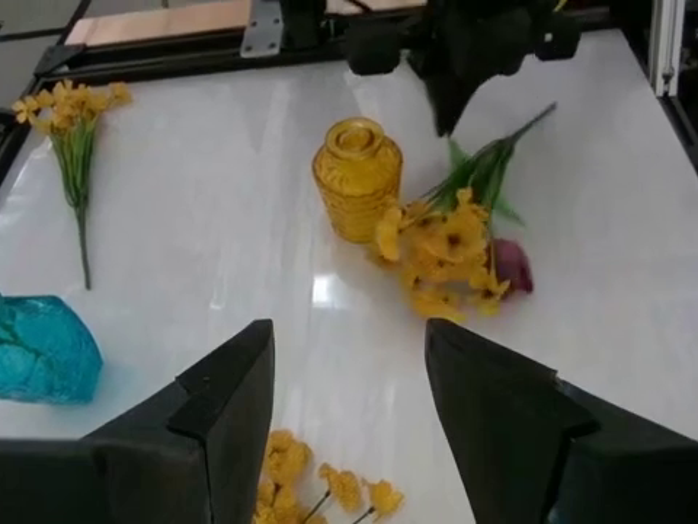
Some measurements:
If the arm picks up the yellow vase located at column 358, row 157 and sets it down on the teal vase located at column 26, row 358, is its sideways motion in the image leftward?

Yes.

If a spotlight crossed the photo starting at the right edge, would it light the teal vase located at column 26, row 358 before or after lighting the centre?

After.

